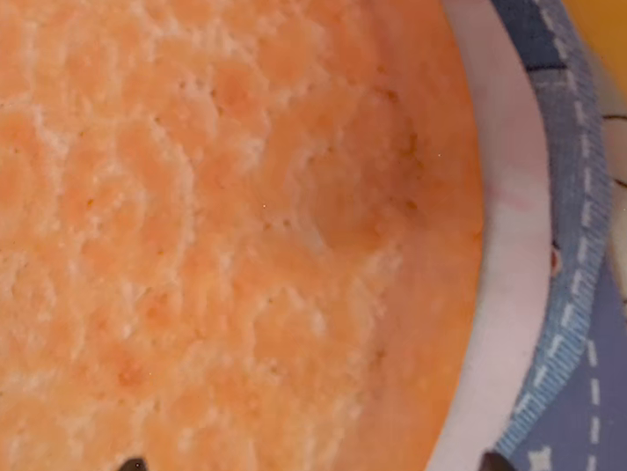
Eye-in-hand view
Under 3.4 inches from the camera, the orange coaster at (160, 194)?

No.

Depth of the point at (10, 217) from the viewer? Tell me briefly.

7 inches.

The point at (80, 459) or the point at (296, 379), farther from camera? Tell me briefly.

That would be the point at (80, 459).

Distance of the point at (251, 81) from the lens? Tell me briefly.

5 inches or so.

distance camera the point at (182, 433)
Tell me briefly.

The depth is 6 inches.

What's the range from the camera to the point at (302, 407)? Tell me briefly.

5 inches or so.

